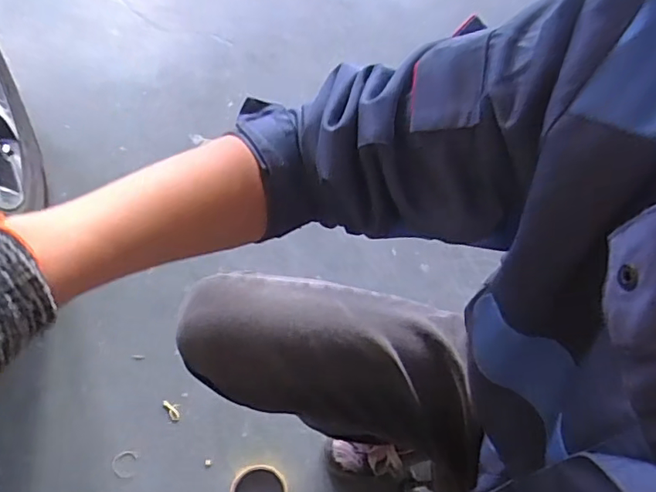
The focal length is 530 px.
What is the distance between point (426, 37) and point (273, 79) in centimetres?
44.2

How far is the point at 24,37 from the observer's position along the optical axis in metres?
1.142

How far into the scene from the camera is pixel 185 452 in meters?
0.825

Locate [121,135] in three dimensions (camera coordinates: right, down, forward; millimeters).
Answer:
(-423, -226, 1080)

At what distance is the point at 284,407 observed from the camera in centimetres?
53.9

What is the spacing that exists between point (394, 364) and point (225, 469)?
433 millimetres

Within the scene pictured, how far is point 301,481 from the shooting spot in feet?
2.677

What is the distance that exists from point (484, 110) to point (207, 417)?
2.331ft

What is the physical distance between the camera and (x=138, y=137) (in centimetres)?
108.4

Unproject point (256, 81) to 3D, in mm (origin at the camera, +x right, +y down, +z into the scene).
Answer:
(-158, -358, 1174)

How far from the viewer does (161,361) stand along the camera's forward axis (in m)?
0.880

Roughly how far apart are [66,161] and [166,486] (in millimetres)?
660

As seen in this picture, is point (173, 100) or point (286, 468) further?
point (173, 100)

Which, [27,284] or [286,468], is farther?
[286,468]

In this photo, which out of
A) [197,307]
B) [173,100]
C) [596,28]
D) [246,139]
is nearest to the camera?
[596,28]

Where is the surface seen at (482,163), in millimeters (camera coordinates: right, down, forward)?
(88, -47, 317)

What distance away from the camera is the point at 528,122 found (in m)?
0.290

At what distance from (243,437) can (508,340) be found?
0.618 meters

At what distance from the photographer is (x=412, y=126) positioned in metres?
0.332

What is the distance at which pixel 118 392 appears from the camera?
0.850 metres

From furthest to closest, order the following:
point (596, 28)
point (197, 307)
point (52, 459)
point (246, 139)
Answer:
point (52, 459)
point (197, 307)
point (246, 139)
point (596, 28)

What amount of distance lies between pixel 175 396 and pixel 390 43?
966 mm
